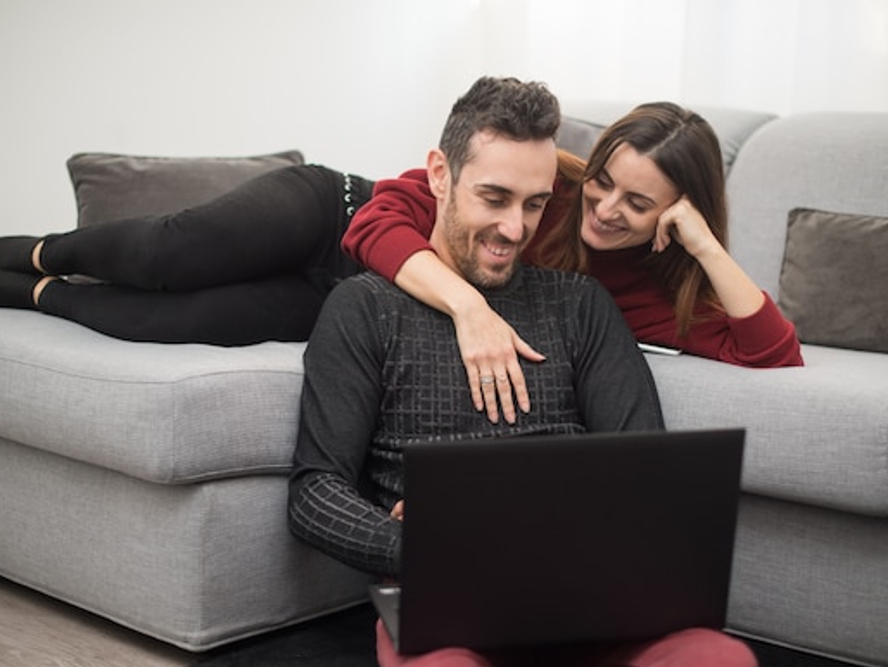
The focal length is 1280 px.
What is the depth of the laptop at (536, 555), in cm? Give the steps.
Edges: (371, 588), (732, 567)
Real size ≈ 36.4 cm
Apparent size = sqrt((732 - 371)^2 + (588 - 567)^2) = 362 px
Depth = focal length * real size / apparent size = 1280 * 36.4 / 362 = 128.7 cm
